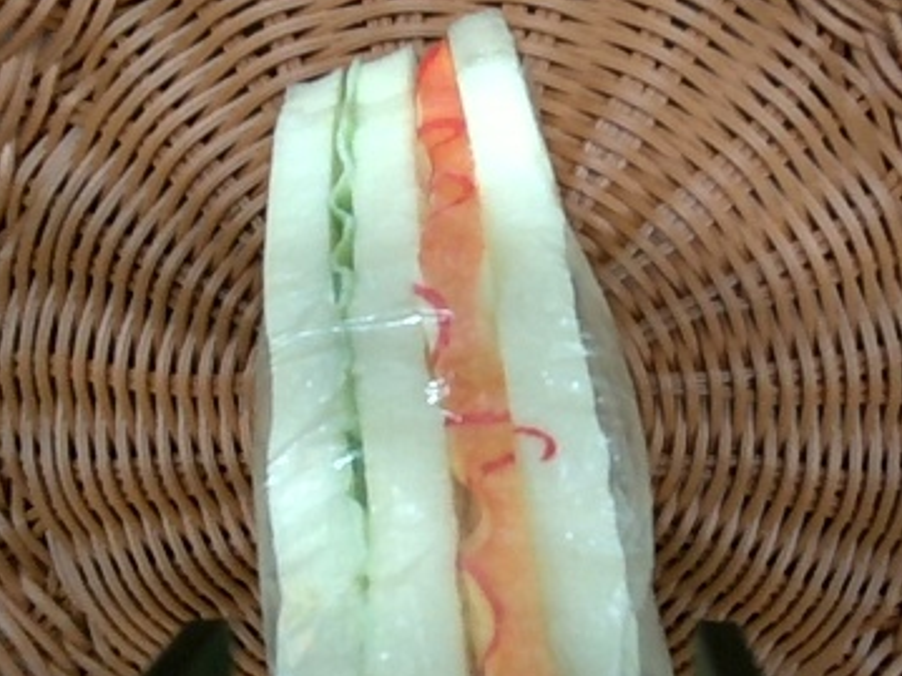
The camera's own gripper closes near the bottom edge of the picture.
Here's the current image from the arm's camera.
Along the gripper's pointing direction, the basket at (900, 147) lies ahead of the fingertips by 5 cm.
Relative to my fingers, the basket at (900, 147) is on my right.
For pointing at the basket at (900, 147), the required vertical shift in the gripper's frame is up.
